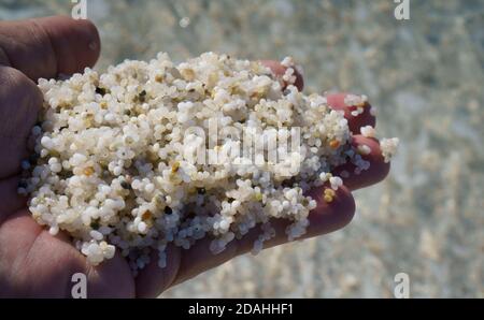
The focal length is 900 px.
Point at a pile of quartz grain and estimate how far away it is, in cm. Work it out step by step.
Pixel: (148, 169)
Endpoints: (26, 169), (390, 143)
Apparent size = sqrt((390 - 26)^2 + (169 - 143)^2) = 365 px
Real size ≈ 13.5 cm
Depth = focal length * real size / apparent size = 900 * 13.5 / 365 = 33.3 cm
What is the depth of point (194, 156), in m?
0.327
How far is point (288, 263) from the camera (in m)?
0.476
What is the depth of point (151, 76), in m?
0.358
